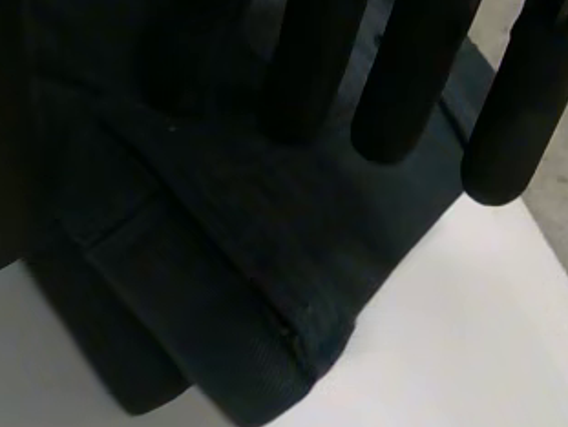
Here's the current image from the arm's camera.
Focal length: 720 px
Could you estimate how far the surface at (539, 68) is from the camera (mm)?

132 mm.

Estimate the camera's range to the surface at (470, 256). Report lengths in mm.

359 mm.

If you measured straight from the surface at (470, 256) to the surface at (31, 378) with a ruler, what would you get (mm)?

273 mm.

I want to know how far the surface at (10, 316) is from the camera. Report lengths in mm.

125 mm.

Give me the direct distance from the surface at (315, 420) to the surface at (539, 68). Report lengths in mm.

99 mm.

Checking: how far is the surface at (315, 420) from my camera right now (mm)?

179 mm.

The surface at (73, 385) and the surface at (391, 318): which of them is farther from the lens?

The surface at (391, 318).

